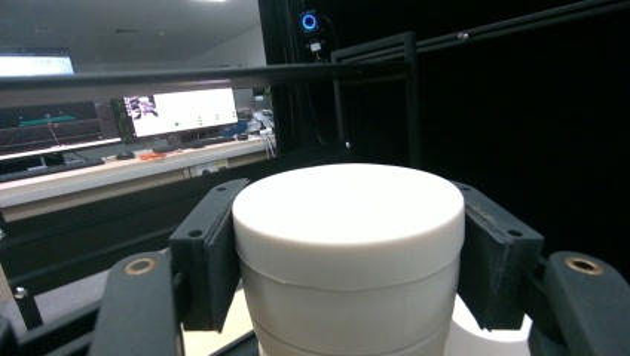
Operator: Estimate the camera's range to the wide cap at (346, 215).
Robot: 74 millimeters.
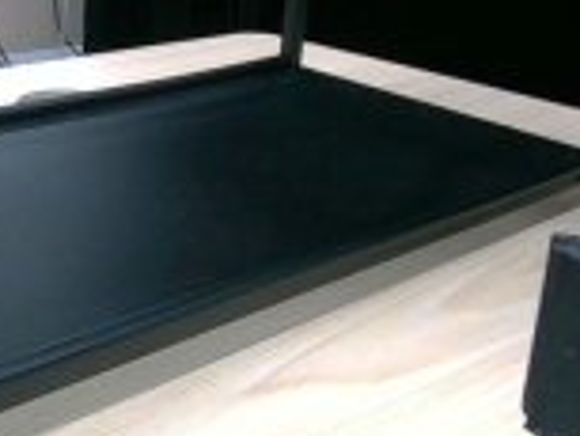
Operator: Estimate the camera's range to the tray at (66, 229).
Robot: 265 millimeters.
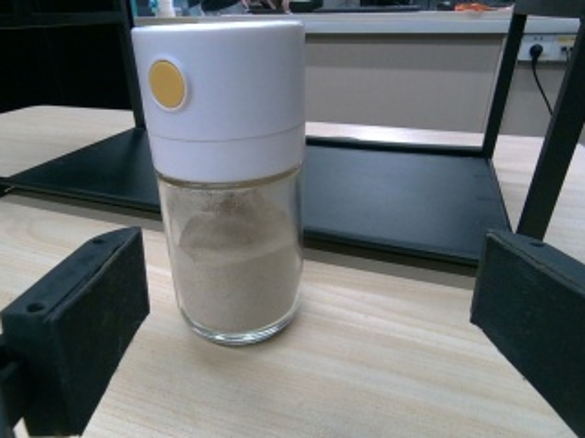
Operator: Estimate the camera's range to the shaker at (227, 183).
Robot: 132 millimeters.
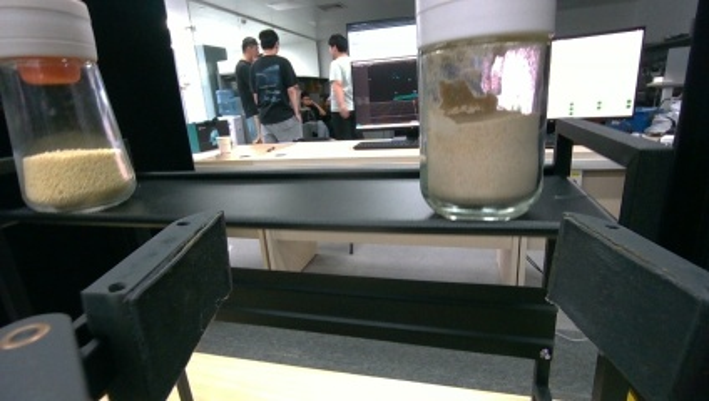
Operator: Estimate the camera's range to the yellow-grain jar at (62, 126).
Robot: 226 millimeters.
